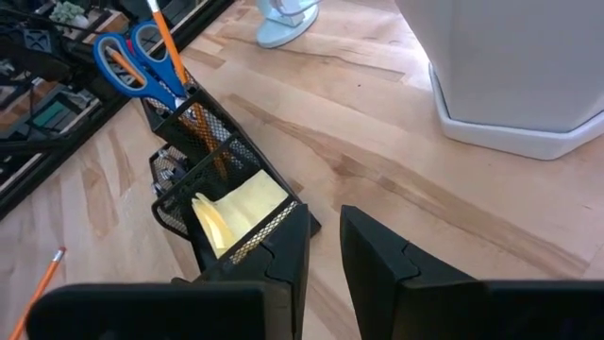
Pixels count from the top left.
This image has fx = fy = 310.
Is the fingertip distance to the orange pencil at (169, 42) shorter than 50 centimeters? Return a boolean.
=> true
